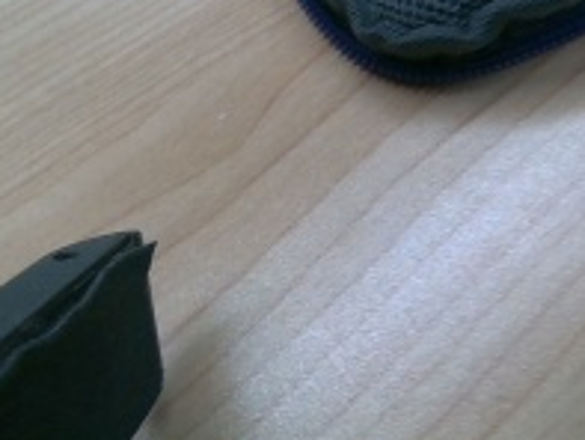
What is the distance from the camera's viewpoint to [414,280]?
0.105 metres

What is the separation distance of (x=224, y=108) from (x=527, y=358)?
2.84 inches

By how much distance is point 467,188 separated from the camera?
11.0 cm

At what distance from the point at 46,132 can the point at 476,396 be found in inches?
3.67

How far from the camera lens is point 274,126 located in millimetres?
124

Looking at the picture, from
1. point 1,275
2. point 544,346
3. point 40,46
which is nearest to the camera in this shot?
point 544,346

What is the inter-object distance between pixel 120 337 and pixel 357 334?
0.121 feet

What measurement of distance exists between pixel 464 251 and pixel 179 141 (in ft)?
0.186

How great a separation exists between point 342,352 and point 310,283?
13 millimetres

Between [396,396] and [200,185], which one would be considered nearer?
[396,396]

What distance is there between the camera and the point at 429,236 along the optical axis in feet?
0.353

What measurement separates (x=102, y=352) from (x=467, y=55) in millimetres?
78

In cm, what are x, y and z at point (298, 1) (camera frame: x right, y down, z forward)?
(0.2, -4.3, 13.4)

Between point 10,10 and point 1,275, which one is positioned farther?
point 10,10

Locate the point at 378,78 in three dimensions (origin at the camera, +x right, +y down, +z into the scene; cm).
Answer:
(1.7, -2.7, 12.4)

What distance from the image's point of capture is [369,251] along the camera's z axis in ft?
0.357

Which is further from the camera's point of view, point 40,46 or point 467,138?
point 40,46

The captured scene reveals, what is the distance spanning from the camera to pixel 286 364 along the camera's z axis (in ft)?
0.339

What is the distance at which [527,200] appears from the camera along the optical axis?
0.350 ft

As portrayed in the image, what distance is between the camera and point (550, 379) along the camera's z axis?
0.093 metres

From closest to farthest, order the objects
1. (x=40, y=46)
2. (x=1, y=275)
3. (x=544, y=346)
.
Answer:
(x=544, y=346), (x=1, y=275), (x=40, y=46)

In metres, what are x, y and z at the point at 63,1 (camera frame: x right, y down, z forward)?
(-0.046, -0.045, 0.147)

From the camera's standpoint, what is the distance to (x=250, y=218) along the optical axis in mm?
116
